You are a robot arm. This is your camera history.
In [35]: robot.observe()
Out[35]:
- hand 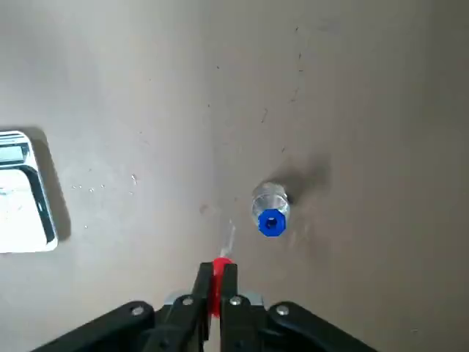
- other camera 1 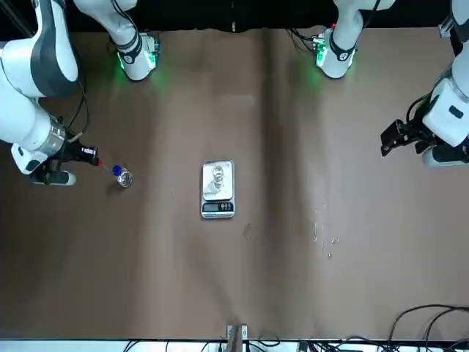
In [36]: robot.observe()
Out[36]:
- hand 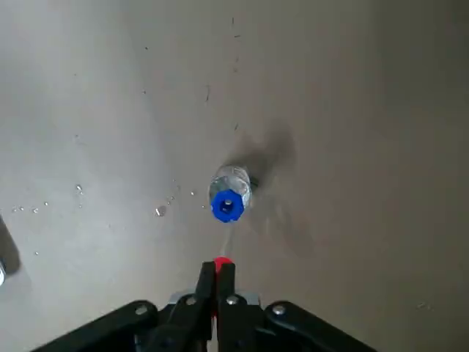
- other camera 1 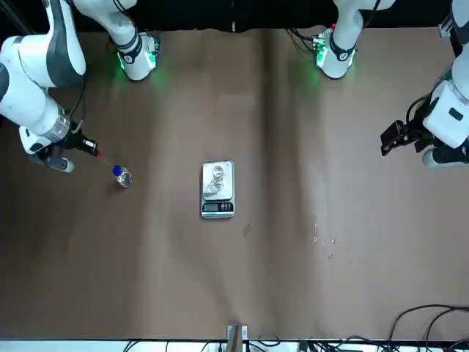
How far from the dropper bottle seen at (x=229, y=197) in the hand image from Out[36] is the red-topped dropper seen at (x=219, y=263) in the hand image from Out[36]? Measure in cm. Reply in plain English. The 3D distance between the red-topped dropper seen at (x=219, y=263) in the hand image from Out[36] and the dropper bottle seen at (x=229, y=197) in the hand image from Out[36] comes to 16.2 centimetres.
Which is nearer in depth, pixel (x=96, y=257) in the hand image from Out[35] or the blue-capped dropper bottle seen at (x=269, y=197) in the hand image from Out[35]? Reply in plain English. Between pixel (x=96, y=257) in the hand image from Out[35] and the blue-capped dropper bottle seen at (x=269, y=197) in the hand image from Out[35], the lens is nearest to the blue-capped dropper bottle seen at (x=269, y=197) in the hand image from Out[35].
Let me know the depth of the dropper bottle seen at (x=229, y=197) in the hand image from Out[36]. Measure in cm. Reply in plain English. In camera coordinates, the dropper bottle seen at (x=229, y=197) in the hand image from Out[36] has a depth of 30.5 centimetres.
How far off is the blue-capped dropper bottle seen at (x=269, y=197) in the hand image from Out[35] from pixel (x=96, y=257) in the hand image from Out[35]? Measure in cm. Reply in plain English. The distance from pixel (x=96, y=257) in the hand image from Out[35] to the blue-capped dropper bottle seen at (x=269, y=197) in the hand image from Out[35] is 33.7 centimetres.
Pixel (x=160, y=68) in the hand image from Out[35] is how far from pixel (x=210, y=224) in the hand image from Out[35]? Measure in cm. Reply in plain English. A string stretched from pixel (x=210, y=224) in the hand image from Out[35] to pixel (x=160, y=68) in the hand image from Out[35] would measure 25.6 centimetres.
